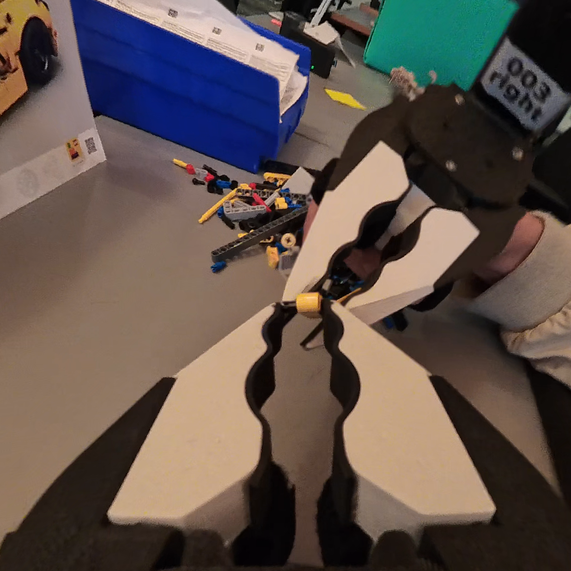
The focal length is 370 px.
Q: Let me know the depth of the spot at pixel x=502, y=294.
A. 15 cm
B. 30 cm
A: B.
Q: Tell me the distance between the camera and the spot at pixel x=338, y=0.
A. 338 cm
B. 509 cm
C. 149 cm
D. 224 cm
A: A.
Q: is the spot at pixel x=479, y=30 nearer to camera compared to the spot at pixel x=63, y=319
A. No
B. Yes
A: A.
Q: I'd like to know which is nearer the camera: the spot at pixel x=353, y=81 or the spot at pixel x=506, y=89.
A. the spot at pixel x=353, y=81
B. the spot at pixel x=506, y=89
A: B.
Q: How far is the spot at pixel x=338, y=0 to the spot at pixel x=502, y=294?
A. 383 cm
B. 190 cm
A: A.
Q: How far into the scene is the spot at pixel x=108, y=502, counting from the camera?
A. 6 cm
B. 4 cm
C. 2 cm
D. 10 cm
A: A.
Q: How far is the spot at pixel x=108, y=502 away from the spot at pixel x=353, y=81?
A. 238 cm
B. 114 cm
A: B.
